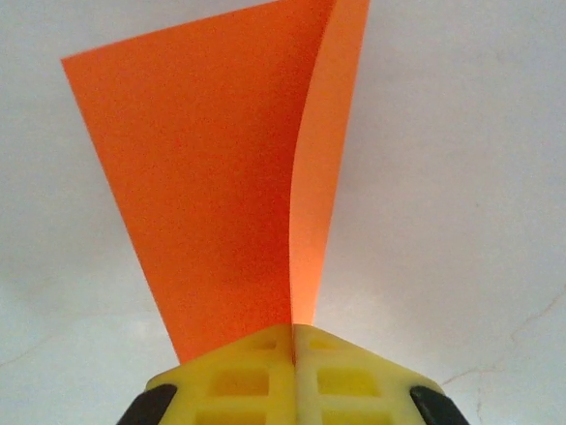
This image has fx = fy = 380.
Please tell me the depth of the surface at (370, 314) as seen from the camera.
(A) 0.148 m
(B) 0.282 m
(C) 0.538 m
A

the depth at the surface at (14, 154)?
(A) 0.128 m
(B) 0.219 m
A

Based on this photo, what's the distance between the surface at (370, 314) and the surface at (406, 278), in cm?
2.0 cm

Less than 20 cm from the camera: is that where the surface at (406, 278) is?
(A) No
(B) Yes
B

